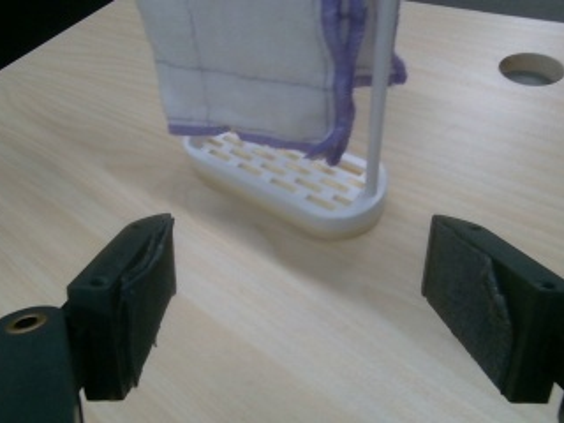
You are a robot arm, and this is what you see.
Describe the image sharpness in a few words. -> Slightly soft and grainy.
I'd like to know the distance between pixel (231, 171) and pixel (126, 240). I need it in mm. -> 201 mm.
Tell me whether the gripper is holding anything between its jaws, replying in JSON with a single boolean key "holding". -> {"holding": false}
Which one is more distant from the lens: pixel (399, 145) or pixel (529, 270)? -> Pixel (399, 145).
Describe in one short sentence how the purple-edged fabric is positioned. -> It is hanging down over the white stand.
